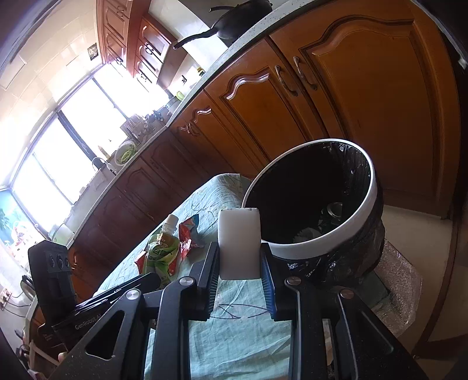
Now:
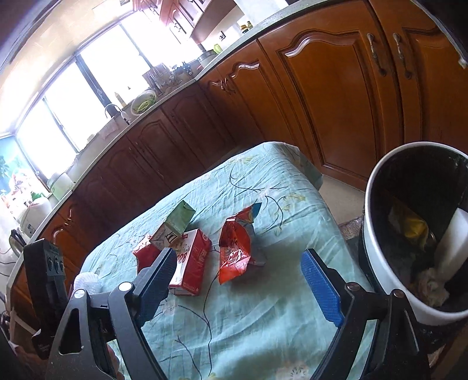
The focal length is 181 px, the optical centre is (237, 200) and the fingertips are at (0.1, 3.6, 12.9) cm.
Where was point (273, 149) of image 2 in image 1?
[216, 181]
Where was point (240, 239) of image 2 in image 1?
[185, 233]
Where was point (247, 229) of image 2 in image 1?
[190, 228]
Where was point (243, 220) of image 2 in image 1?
[186, 224]
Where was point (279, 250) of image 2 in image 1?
[210, 237]
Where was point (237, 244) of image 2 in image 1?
[185, 236]
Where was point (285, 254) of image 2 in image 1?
[212, 238]
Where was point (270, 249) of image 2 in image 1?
[205, 238]
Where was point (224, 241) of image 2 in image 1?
[181, 238]
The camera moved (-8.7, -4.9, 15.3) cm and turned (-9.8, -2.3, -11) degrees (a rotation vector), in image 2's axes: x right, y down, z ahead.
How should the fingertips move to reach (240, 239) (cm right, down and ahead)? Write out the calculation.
Same point in image 1: (185, 233)
Lens distortion: too large to triangulate
Depth by eye ≈ 16.3 cm
Right of the camera = (x - centre x) · depth / focal length = (240 - 237) · 16.3 / 181 = 0.3 cm
Down from the camera = (y - centre y) · depth / focal length = (239 - 200) · 16.3 / 181 = 3.5 cm
From the fingertips = (right, down, depth) - fingertips = (0.3, 3.5, 16.3) - (0.1, 3.6, 12.9) = (0.2, -0.1, 3.4) cm
Between the fingers? no
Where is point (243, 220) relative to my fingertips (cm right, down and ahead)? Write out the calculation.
Same point in image 1: (186, 224)
Lens distortion: small
Corrected for the turn = (186, 224) rotated by (9.8, 2.3, 11) degrees = (193, 184)
Disparity in x = 193 - 243 = -50 px
Pixels from centre = 193 - 237 = -44 px
Depth = (focal length · move right - pixels from centre · move ahead) / disparity = (181 · (-8.7) - (-44) · 15.3) / (-50) = (-1574.7 - (-673.2)) / (-50) = -901.5 / (-50) = 18.0 cm
Right of the camera = (x - centre x) · depth / focal length = (243 - 237) · 18.0 / 181 = 0.6 cm
Down from the camera = (y - centre y) · depth / focal length = (220 - 200) · 18.0 / 181 = 2.0 cm
From the fingertips = (right, down, depth) - fingertips = (0.6, 2.0, 18.0) - (0.1, 3.6, 12.9) = (0.5, -1.6, 5.1) cm
Between the fingers? no
